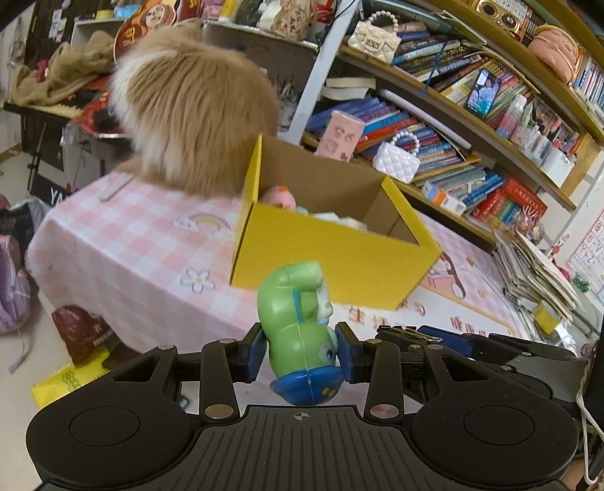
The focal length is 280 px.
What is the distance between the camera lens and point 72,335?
2.303 ft

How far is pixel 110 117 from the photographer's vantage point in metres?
0.474

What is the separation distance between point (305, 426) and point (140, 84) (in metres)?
0.477

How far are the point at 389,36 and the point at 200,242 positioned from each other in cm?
68.7

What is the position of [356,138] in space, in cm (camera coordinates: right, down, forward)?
(12.8, -29.5, 62.5)

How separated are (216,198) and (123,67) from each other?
0.303 metres

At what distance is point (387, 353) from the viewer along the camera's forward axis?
0.091m

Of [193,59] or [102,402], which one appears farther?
[193,59]

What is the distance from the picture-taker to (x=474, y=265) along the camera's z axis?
0.661 m

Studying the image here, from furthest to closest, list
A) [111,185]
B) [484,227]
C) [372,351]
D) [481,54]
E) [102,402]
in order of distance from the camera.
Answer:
[484,227], [481,54], [111,185], [372,351], [102,402]

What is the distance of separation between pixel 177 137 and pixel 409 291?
405mm

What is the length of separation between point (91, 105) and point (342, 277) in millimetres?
783

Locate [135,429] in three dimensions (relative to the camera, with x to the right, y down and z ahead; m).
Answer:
(-0.038, 0.038, 0.047)

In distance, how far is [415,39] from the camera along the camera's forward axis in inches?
22.16

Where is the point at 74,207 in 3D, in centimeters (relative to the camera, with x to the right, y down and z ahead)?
(-34.1, -7.9, 31.2)

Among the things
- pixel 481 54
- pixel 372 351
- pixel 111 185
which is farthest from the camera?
pixel 481 54

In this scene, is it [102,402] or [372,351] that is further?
[372,351]

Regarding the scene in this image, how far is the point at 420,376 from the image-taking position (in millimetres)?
88

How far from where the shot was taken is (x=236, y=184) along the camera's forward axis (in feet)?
1.491

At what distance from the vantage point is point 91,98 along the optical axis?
0.563m

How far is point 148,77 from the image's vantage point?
0.317 m

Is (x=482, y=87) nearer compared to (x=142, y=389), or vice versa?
(x=142, y=389)

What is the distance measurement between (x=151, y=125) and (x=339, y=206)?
357mm
